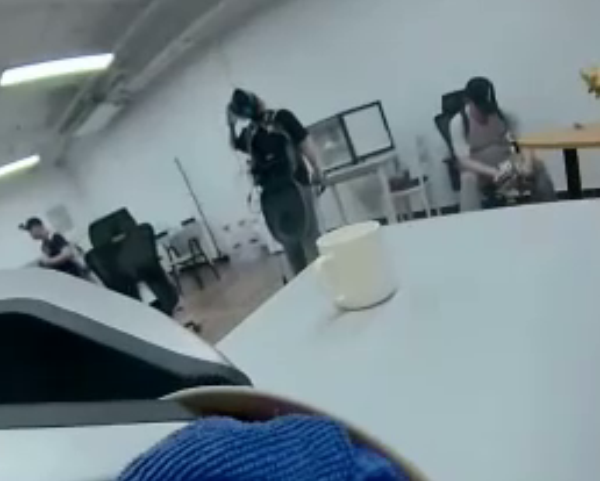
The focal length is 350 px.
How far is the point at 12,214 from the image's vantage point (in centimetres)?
469.0

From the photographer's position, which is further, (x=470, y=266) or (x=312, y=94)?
(x=312, y=94)

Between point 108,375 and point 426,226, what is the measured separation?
2.335ft

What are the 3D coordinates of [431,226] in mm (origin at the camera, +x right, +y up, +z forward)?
(257, 34, 718)

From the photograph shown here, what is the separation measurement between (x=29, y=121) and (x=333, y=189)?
4439 mm

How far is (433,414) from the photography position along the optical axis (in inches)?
9.12

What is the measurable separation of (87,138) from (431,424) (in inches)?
267.24

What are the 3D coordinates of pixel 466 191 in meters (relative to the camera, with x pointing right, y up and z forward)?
(1.160, 0.381, 2.548)

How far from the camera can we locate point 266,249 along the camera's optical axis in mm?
4666

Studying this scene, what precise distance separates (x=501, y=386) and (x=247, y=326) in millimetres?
367

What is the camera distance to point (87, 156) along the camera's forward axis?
578.1 cm

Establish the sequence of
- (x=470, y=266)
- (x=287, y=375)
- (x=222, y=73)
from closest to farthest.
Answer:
1. (x=287, y=375)
2. (x=470, y=266)
3. (x=222, y=73)

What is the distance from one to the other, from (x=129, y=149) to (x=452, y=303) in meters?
5.795

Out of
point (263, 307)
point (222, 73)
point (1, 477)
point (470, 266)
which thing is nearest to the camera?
point (1, 477)

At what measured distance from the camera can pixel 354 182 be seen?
12.467 ft

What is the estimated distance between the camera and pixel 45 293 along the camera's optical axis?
0.087 metres

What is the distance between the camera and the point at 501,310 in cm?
34.3

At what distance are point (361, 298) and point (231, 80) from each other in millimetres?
4299

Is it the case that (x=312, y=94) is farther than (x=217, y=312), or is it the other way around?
(x=312, y=94)

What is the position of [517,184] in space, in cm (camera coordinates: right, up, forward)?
(143.6, 43.5, 234.6)

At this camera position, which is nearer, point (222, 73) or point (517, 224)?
point (517, 224)

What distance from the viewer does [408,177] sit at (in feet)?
11.174

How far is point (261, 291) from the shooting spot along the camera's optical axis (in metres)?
3.224
